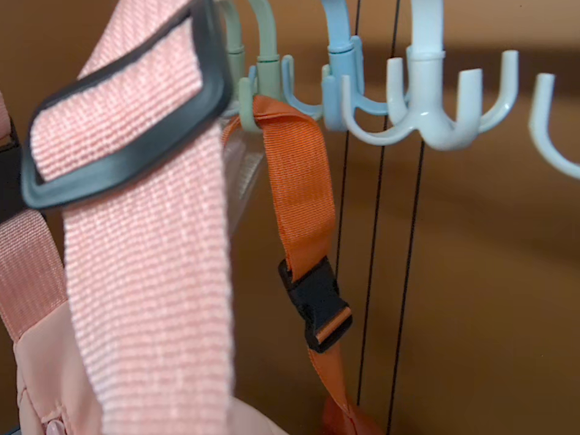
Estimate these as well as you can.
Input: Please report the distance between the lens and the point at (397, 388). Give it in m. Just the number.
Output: 0.519
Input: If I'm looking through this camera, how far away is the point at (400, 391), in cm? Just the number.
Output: 51.7
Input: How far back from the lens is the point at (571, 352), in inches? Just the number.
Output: 16.5
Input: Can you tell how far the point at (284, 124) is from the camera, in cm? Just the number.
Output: 27.1
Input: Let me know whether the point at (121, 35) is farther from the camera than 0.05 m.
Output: Yes.
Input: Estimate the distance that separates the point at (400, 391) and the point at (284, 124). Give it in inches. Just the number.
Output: 13.9
